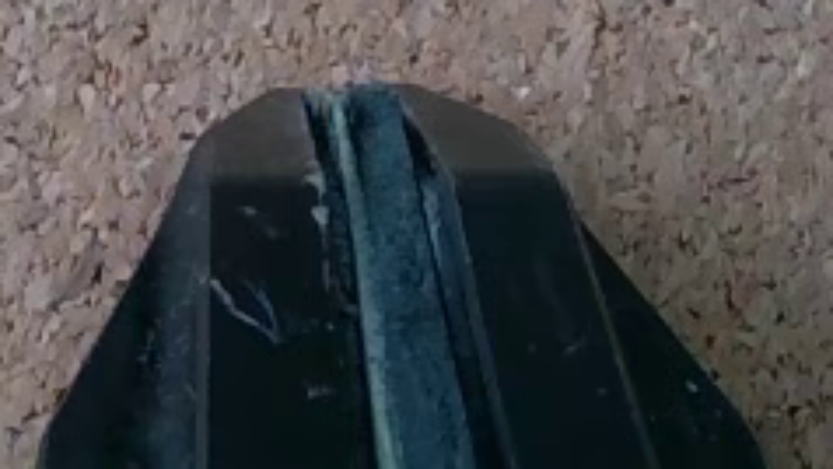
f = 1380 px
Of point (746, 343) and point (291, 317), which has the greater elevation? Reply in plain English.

Point (291, 317) is higher.

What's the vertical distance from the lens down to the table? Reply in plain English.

It's 100 millimetres up.

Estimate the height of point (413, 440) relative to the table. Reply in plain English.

It's 34 millimetres up.

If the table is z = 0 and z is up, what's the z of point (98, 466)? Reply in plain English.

Its height is 31 millimetres.

